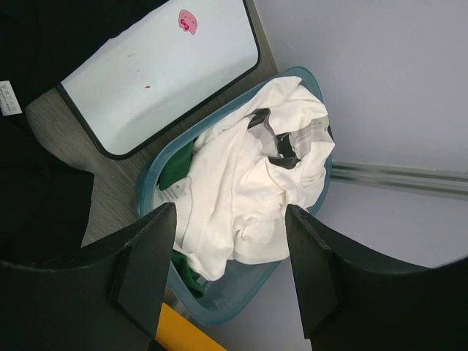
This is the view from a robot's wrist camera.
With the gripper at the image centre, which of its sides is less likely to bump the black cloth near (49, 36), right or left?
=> right
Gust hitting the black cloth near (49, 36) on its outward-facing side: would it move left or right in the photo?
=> right
